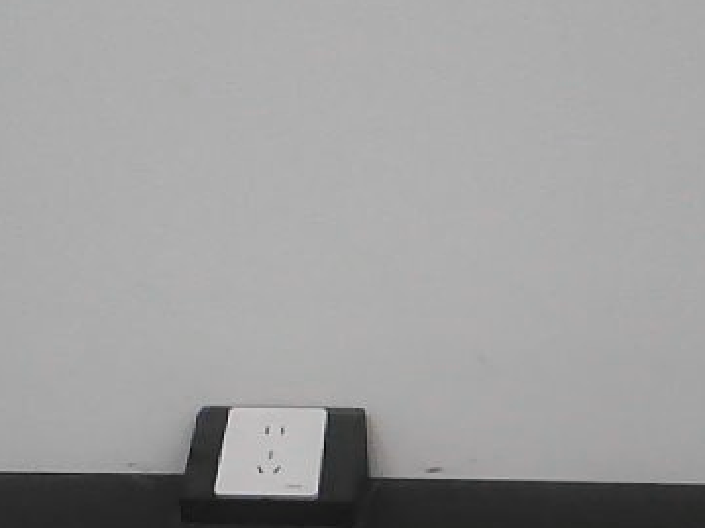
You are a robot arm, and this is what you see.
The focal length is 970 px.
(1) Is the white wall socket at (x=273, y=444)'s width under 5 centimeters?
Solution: No.
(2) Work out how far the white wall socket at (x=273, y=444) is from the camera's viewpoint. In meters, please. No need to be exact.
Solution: It's roughly 0.82 meters from the lens.
